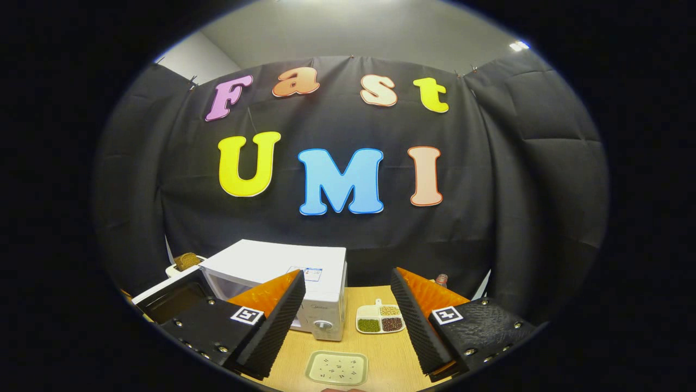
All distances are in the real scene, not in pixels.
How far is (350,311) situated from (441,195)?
2.222 ft

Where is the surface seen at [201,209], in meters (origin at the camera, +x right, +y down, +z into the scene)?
(-0.758, 0.055, 0.657)

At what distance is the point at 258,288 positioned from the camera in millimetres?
97

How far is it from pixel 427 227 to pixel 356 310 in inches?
20.01

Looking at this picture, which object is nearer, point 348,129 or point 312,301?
point 312,301

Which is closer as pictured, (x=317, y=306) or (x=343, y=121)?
(x=317, y=306)

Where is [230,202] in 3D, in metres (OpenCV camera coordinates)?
(-0.587, 0.013, 0.720)

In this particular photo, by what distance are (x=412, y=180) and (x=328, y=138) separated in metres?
0.428

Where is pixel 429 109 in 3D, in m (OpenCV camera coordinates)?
(0.405, -0.516, 0.687)

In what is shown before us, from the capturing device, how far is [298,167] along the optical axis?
72.6 centimetres

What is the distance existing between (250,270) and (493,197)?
97.2 centimetres

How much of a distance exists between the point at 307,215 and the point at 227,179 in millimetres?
457

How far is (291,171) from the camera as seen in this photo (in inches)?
28.65

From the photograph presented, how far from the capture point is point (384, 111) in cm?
69.6

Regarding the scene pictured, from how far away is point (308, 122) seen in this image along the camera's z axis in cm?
70.3

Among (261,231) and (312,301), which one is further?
(261,231)

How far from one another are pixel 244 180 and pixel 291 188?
0.252 meters

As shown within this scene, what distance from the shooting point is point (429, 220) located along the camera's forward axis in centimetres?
73.7

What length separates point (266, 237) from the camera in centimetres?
75.5

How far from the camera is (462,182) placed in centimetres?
70.8

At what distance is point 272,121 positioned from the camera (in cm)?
70.0
